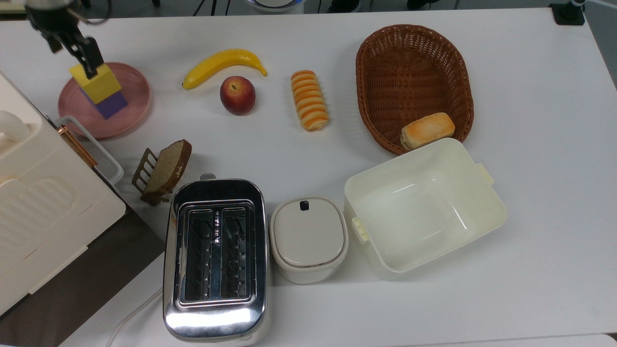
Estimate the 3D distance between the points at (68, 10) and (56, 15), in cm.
2.1
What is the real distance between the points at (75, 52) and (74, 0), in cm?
9.2
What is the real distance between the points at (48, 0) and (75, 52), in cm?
11.7
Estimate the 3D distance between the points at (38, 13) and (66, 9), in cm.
4.0
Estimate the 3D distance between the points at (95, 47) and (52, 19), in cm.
7.5
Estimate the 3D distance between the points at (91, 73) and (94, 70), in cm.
0.9
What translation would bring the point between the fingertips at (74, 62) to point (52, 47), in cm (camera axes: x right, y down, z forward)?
-3.7, -2.6, -1.0
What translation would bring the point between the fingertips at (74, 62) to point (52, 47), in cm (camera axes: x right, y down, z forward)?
-3.7, -2.6, -1.1
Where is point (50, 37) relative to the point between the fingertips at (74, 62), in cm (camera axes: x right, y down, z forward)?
-3.1, -3.9, -2.6
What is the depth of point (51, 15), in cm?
67.7
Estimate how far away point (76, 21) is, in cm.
71.7
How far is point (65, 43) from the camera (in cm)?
73.6
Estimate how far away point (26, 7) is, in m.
0.672
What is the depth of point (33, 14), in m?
0.678
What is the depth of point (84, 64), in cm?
76.4
